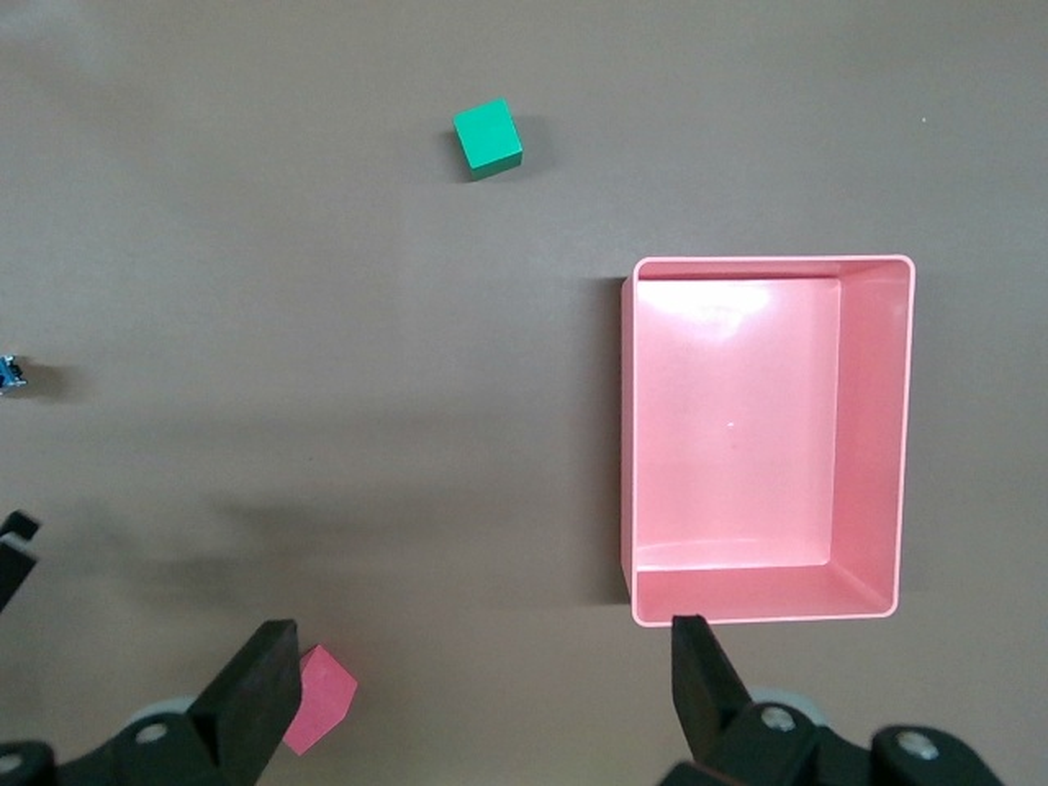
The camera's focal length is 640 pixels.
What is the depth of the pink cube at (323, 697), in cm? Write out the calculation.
True size ≈ 8.1 cm
Edges: (313, 743), (332, 657)
Size in the image = √((332 - 313)² + (743 - 657)²) = 88 px
Depth = focal length × true size / size in the image = 640 × 8.1 / 88 = 58.9 cm
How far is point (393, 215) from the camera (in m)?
0.607
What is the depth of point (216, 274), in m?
0.606
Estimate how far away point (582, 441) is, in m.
0.639
